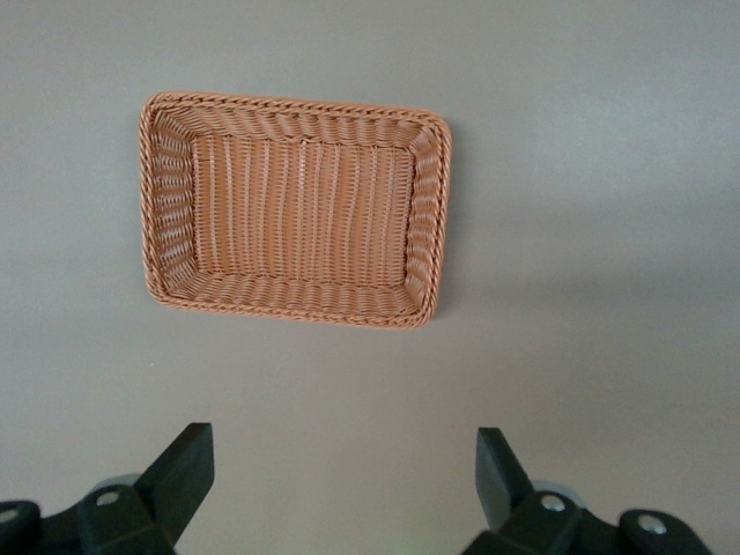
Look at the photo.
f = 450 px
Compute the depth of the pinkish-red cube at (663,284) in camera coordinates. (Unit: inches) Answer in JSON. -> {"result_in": null}
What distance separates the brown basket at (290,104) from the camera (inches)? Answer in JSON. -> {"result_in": 19.0}
